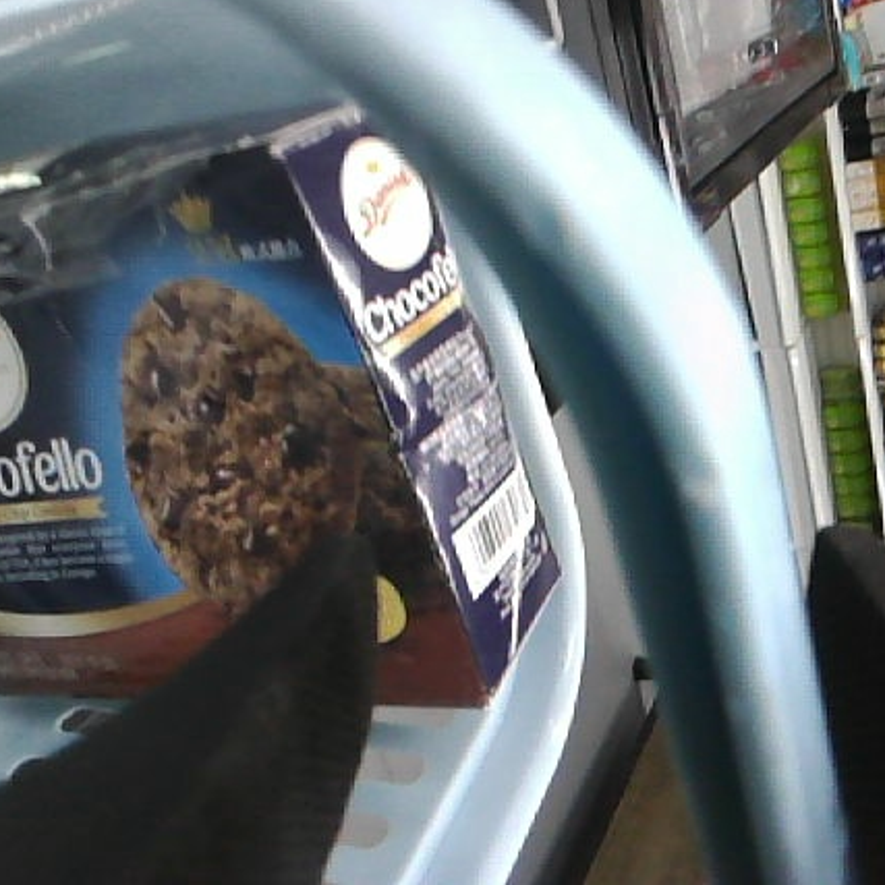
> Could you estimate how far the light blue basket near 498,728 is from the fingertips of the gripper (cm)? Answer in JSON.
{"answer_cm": 13.6}
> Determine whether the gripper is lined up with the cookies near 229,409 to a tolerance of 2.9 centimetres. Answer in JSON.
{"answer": false}
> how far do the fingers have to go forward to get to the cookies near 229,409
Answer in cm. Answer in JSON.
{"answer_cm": 7.8}
